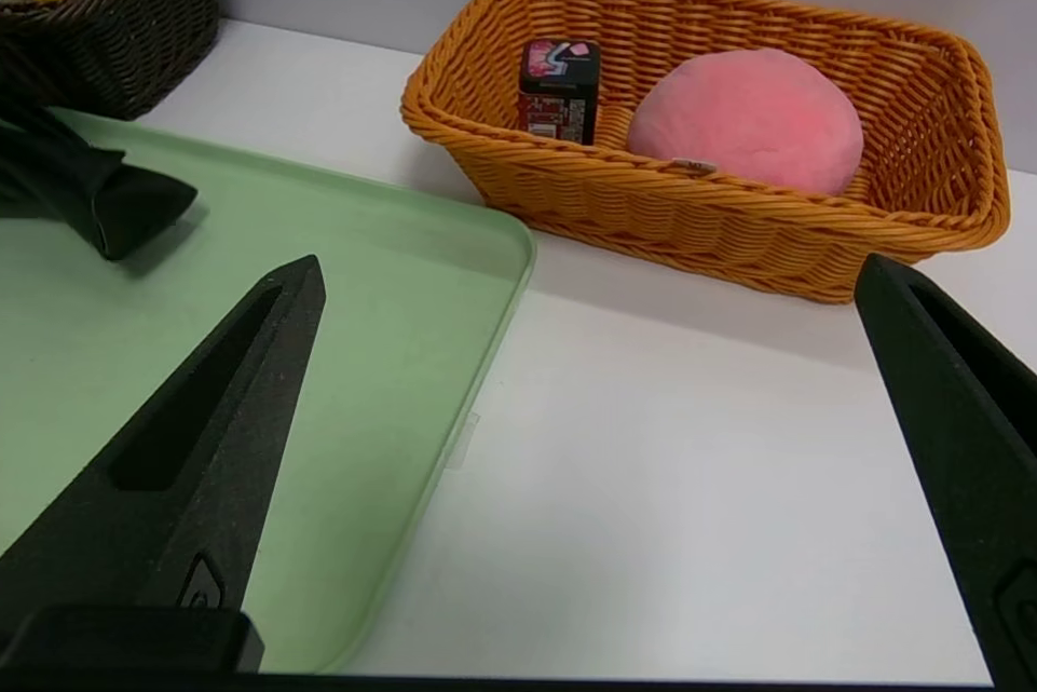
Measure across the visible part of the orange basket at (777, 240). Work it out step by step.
True span ≈ 29.0 cm
Edge pixels: (409, 80), (1007, 187)
Apparent span = √((1007 − 409)² + (187 − 80)²) = 607 px
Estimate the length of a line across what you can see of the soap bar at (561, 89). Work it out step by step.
True span ≈ 3.9 cm
Edge pixels: (520, 86), (597, 93)
Apparent span = √((597 − 520)² + (93 − 86)²) = 77 px
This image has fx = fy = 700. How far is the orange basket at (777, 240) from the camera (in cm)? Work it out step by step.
Distance from the camera = focal length × true span / apparent span = 700 × 29.0 / 607 = 33.4 cm
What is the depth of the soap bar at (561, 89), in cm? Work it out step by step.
Distance from the camera = focal length × true span / apparent span = 700 × 3.9 / 77 = 35.5 cm
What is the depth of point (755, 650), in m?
0.267
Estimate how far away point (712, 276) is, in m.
0.396
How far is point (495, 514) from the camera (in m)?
0.301
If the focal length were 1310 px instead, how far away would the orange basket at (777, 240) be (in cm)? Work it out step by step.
Distance from the camera = focal length × true span / apparent span = 1310 × 29.0 / 607 = 62.6 cm
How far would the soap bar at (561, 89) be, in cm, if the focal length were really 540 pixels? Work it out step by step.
Distance from the camera = focal length × true span / apparent span = 540 × 3.9 / 77 = 27.4 cm
